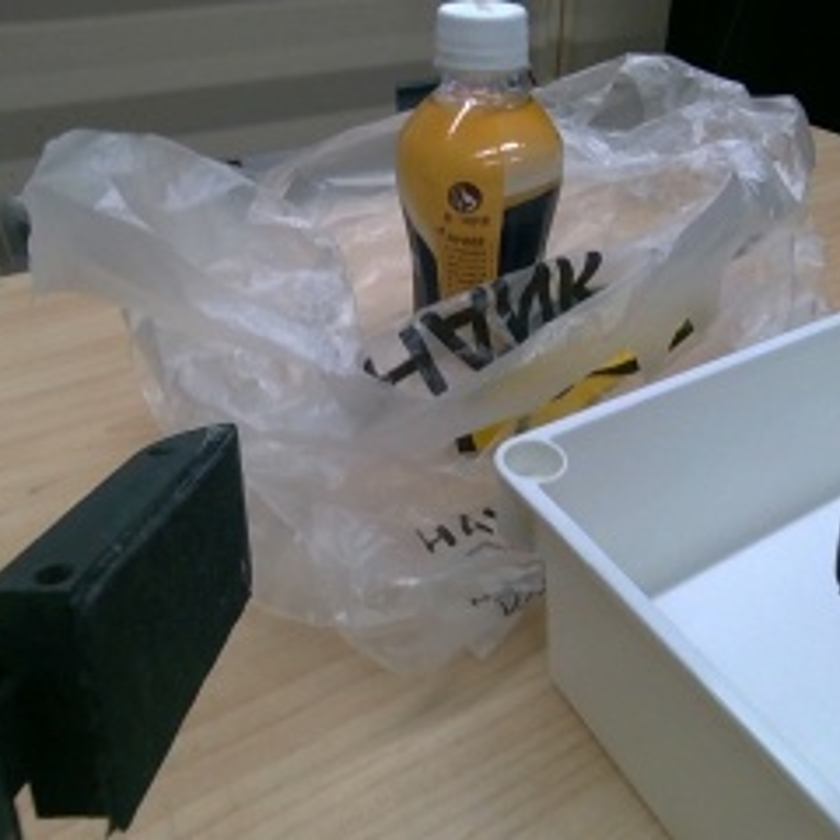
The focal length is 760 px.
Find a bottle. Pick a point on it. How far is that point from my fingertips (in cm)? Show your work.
Where the fingertips would meet: at (531, 471), depth ~ 11.4 cm
Bottle: at (477, 138), depth ~ 24.6 cm
Forward = object depth - fingertip depth = 24.6 - 11.4 = 13.2 cm
Right of the fingertips ~ -0.6 cm
Down from the fingertips ~ -9.9 cm
Straight-line distance = sqrt(forward**2 + right**2 + down**2) = sqrt(13.2**2 + (-0.6)**2 + (-9.9)**2) = 16.5 cm
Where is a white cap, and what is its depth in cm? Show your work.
Location: (488, 43)
Opposite edges: (439, 35), (526, 35)
Size in pixels = 526 - 439 = 87 px
Actual size ~ 2.8 cm
Depth = focal length * actual size / size in pixels = 760 * 2.8 / 87 = 24.5 cm
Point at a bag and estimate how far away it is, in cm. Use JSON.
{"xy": [250, 260], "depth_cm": 21.8}
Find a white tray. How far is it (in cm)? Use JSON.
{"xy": [824, 708], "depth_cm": 22.4}
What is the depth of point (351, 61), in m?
1.420
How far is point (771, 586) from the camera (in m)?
0.261
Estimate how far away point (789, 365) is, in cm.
24.6
